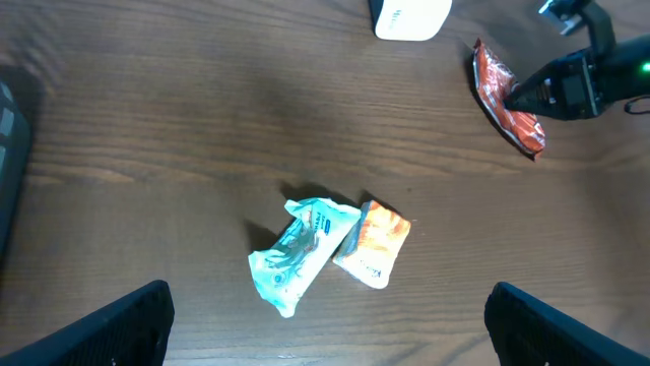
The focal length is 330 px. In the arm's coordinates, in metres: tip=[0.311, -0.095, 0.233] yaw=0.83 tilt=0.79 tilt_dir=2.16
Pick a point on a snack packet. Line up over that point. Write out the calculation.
Snack packet: at (285, 265)
Going straight down, the gripper lands at: (271, 290)
Error right in the image ≈ 0.012 m
Error up in the image ≈ 0.021 m
Image right, in the arm's axes = (cos(yaw), sin(yaw)) = (cos(0.83), sin(0.83)) = (0.675, 0.738)
Image up, in the arm's axes = (-sin(yaw), cos(yaw)) = (-0.738, 0.675)
Move = error right × image right + error up × image up = 0.012 × (0.675, 0.738) + 0.021 × (-0.738, 0.675) = (-0.007, 0.023) m
New position = tip + move = (0.311, -0.095) + (-0.007, 0.023) = (0.304, -0.072) m
Distance to move = √((-0.007)² + 0.023²) = 0.024 m
Lined up to begin with (within 0.02 m)? 0.024 ≥ 0.02, so no
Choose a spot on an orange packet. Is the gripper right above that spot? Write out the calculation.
Orange packet: at (495, 79)
Going straight down, the gripper lands at: (271, 290)
Error right in the image ≈ 0.271 m
Error up in the image ≈ 0.260 m
Image right, in the arm's axes = (cos(yaw), sin(yaw)) = (cos(0.83), sin(0.83)) = (0.675, 0.738)
Image up, in the arm's axes = (-sin(yaw), cos(yaw)) = (-0.738, 0.675)
Move = error right × image right + error up × image up = 0.271 × (0.675, 0.738) + 0.260 × (-0.738, 0.675) = (-0.009, 0.375) m
New position = tip + move = (0.311, -0.095) + (-0.009, 0.375) = (0.302, 0.280) m
Distance to move = √((-0.009)² + 0.375²) = 0.375 m
Lined up (within 0.02 m)? 0.375 ≥ 0.02, so no
